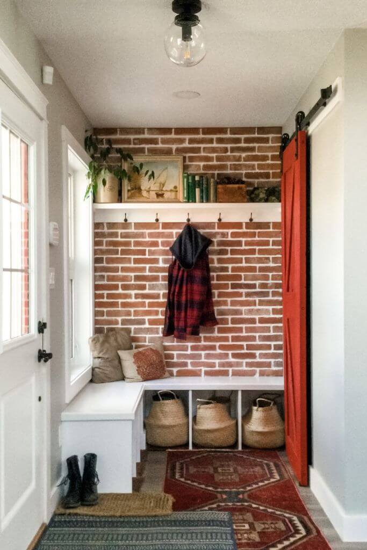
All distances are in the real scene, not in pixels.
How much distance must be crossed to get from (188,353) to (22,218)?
7.86 feet

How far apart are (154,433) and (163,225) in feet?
5.89

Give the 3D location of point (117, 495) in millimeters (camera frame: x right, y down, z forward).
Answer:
(-426, 1435, 3453)

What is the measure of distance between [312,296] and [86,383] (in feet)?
6.32

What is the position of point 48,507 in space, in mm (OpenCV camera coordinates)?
(-788, 1358, 3102)

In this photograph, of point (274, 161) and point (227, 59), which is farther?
point (274, 161)

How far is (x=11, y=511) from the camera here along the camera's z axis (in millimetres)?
2500

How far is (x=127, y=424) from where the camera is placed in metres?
3.47

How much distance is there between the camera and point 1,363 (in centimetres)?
237

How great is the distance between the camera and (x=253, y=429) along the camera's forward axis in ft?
14.4

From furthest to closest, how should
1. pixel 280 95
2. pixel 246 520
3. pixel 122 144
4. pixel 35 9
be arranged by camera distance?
1. pixel 122 144
2. pixel 280 95
3. pixel 246 520
4. pixel 35 9

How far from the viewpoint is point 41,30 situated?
284cm

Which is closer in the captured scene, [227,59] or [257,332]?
[227,59]

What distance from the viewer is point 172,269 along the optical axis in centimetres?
468

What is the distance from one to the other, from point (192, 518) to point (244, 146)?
10.1ft

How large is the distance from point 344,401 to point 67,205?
214 centimetres

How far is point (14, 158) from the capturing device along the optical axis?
103 inches

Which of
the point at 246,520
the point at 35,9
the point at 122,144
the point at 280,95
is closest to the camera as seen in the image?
the point at 35,9

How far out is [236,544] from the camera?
2861 millimetres

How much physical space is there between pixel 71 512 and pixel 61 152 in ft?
7.36

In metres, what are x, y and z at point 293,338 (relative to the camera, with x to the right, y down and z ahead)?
(0.80, 0.46, 3.84)

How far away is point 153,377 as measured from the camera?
176 inches
